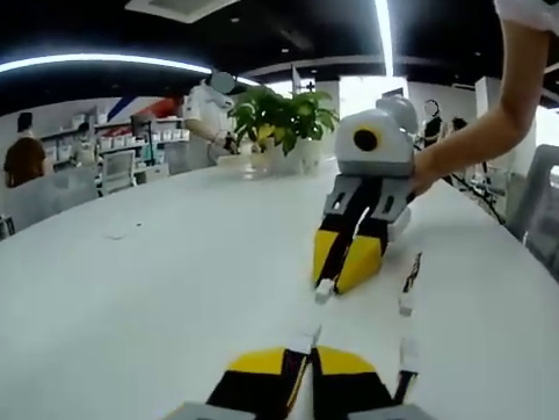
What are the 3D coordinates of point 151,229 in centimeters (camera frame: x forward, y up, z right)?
(35.1, -2.6, -20.5)

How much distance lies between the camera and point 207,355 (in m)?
0.118

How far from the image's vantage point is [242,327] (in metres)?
0.141

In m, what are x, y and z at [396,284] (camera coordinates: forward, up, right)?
(0.171, -0.058, 0.092)

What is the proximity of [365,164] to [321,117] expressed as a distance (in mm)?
628

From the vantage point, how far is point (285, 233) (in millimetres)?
297

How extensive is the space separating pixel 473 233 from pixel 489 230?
4.8 centimetres

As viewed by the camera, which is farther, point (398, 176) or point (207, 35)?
point (207, 35)

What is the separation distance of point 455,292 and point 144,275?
281mm

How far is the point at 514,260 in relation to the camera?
174 millimetres

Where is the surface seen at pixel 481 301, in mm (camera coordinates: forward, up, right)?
(130, -67, 155)

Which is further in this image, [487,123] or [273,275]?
[487,123]

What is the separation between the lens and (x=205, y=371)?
0.106 metres

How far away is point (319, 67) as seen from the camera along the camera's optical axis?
5.218 meters

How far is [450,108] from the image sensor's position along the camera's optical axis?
165.39 inches

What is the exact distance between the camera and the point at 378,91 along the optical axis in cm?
481.9

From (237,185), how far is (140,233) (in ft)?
1.192

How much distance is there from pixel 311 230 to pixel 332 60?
559.1 cm

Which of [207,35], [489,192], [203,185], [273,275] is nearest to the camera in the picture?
[273,275]

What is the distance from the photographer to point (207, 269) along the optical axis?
0.219 meters

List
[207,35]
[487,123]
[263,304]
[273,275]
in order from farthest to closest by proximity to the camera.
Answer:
[207,35]
[487,123]
[273,275]
[263,304]

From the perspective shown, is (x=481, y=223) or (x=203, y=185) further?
(x=203, y=185)

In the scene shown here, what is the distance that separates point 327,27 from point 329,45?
0.768 metres
